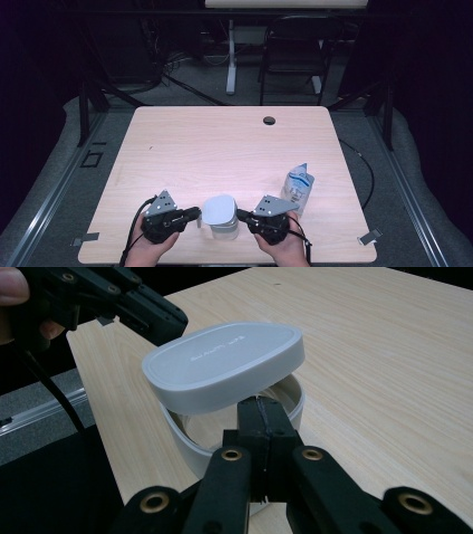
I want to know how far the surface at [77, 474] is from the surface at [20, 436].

100.0 centimetres.

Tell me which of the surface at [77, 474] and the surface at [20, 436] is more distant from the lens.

The surface at [20, 436].

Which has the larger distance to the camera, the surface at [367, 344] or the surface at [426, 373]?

The surface at [367, 344].

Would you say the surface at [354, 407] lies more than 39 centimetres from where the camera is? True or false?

False.

